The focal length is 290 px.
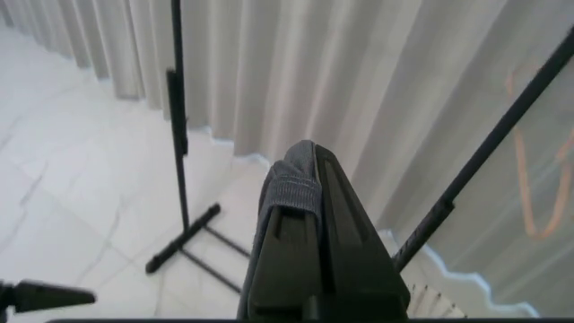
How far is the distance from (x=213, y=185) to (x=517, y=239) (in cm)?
131.4

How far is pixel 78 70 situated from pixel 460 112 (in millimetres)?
2343

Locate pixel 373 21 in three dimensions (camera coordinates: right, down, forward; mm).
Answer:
(302, -477, 976)

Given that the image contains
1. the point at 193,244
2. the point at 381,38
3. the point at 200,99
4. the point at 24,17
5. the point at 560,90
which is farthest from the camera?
the point at 24,17

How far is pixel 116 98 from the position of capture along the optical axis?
1866mm

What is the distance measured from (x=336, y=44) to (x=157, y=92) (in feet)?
3.92

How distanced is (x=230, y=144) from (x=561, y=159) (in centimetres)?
144.3

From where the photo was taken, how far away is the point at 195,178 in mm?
1489

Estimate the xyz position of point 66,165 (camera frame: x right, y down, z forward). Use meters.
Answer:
(-1.074, 0.020, 1.410)

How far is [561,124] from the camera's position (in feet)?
2.73

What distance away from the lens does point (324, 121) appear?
4.164 ft

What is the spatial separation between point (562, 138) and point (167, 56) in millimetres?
1689

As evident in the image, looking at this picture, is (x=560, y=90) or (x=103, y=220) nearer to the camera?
(x=560, y=90)

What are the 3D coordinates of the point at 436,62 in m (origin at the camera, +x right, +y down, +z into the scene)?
(0.495, -0.323, 0.935)

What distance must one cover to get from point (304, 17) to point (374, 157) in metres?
0.63

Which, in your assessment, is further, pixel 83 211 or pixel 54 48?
pixel 54 48

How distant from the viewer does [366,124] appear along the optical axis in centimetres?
118.1

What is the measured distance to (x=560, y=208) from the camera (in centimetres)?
94.0

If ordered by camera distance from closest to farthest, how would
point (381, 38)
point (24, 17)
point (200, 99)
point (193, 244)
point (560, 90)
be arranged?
point (560, 90)
point (381, 38)
point (193, 244)
point (200, 99)
point (24, 17)

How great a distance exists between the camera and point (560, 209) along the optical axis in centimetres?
94.2

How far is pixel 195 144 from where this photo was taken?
1.67m

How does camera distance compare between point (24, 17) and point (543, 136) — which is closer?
point (543, 136)

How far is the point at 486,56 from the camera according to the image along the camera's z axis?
85.1cm
